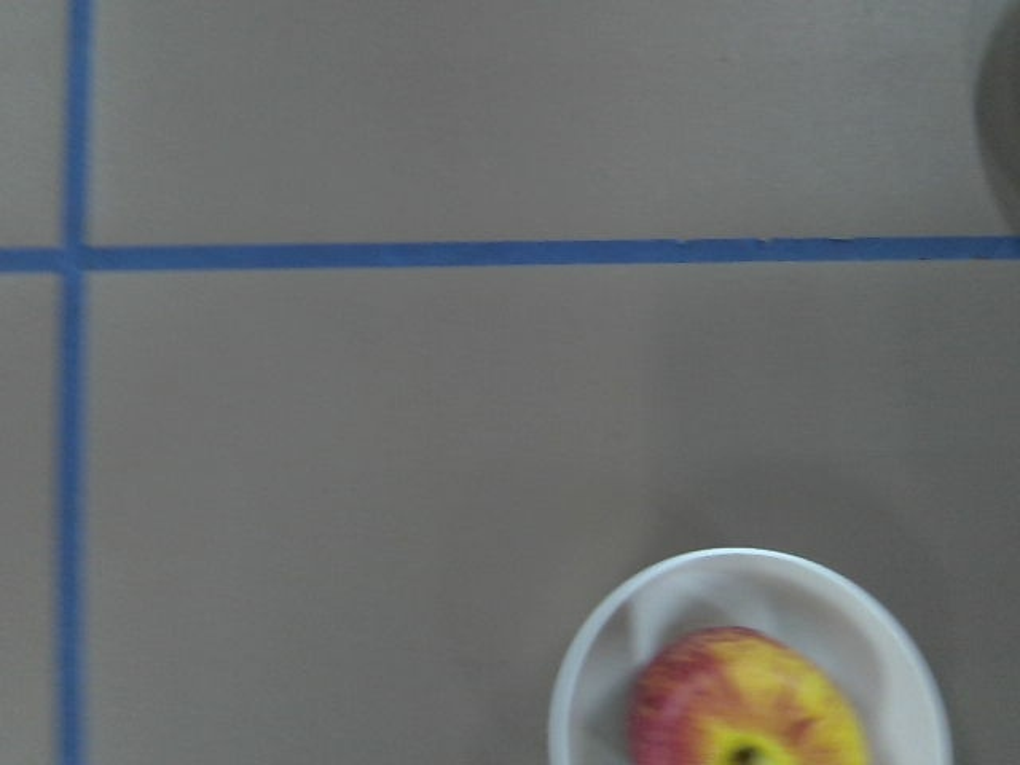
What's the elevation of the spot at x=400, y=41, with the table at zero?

About 0.0 cm.

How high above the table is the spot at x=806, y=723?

About 1.6 cm.

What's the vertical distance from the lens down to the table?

About 27.1 cm.

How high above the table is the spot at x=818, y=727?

About 1.6 cm.

